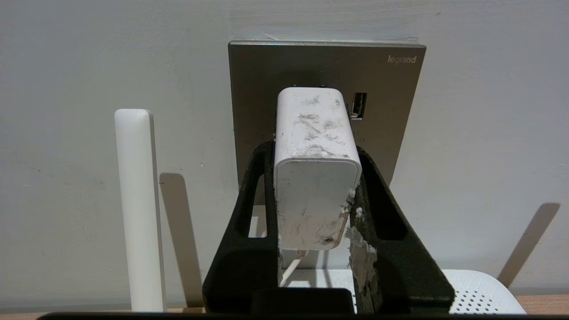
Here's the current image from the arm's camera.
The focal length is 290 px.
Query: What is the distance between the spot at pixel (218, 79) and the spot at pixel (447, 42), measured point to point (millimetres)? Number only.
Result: 105
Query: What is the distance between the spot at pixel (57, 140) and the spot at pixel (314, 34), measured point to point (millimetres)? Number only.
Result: 138
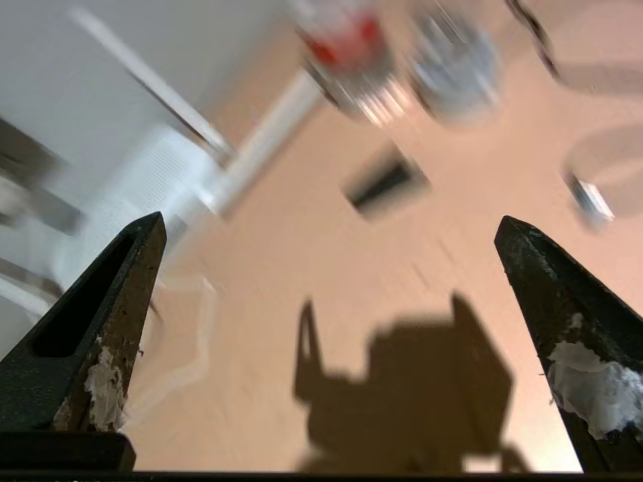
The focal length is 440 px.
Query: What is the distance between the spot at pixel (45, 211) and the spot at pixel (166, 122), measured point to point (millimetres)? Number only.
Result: 155
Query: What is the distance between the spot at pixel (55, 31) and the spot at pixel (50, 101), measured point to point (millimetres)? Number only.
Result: 60
